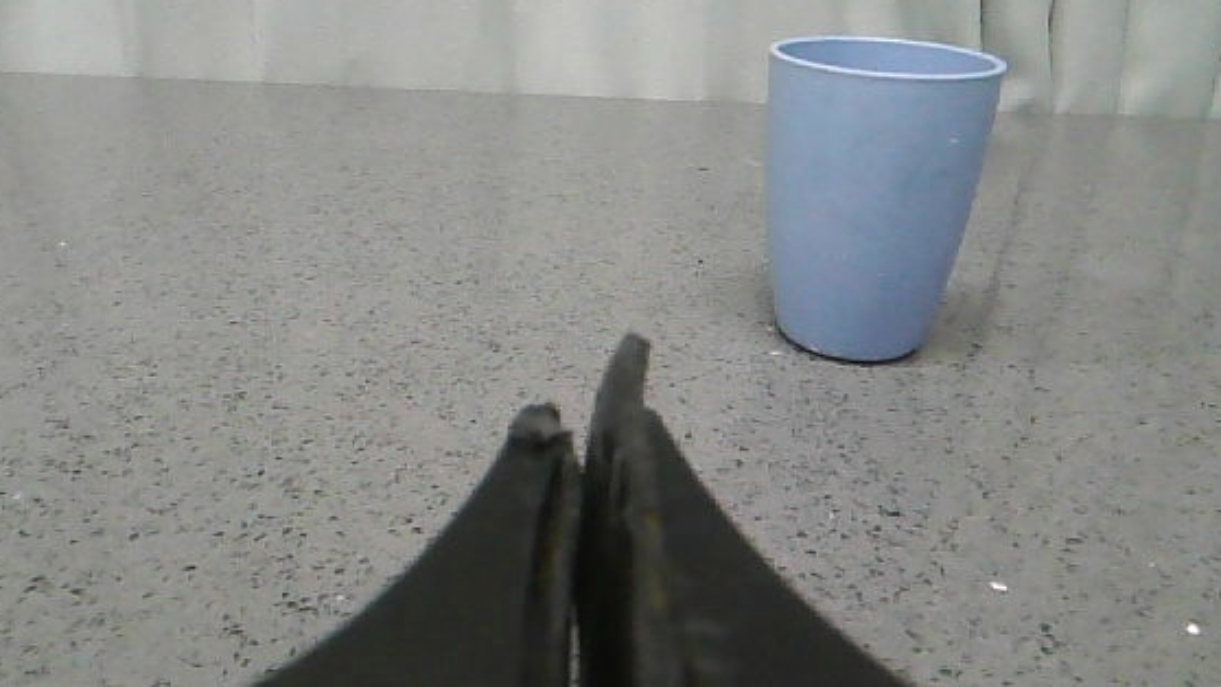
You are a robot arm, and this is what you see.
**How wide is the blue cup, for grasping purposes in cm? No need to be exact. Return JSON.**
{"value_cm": 7}

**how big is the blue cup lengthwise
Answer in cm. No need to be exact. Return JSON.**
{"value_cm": 12}

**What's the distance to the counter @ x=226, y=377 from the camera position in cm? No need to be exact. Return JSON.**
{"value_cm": 35}

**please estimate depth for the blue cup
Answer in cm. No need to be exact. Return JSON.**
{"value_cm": 35}

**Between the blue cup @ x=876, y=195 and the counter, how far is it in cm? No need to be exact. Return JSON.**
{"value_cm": 22}

